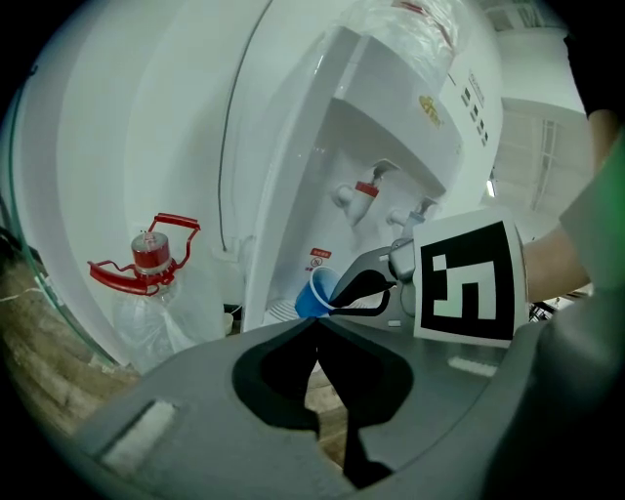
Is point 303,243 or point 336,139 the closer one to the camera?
point 336,139

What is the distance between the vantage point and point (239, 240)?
41.6 centimetres

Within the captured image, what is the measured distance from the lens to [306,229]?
0.641 feet

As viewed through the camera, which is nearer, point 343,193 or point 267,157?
point 343,193

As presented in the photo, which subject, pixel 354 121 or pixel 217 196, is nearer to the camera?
pixel 354 121

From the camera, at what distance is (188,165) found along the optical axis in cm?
26.7

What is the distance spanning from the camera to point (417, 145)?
0.448 ft

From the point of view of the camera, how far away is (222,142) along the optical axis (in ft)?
0.883

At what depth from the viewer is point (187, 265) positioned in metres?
0.221

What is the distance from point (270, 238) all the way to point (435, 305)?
15.0 cm

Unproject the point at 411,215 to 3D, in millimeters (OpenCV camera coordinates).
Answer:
(142, -49, 189)

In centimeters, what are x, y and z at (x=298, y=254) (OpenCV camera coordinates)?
(-2.3, 0.8, 21.2)

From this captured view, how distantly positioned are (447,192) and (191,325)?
0.486 meters

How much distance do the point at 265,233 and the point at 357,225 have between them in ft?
0.449

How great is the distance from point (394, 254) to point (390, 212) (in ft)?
0.502

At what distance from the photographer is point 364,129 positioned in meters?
0.130

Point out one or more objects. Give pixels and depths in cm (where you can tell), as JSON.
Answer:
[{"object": "cup", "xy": [314, 294], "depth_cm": 18.8}, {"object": "red handle", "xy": [127, 282]}, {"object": "red tap", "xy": [366, 190], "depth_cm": 13.6}, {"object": "white water dispenser", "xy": [391, 118]}]

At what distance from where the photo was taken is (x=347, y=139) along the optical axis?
142 mm
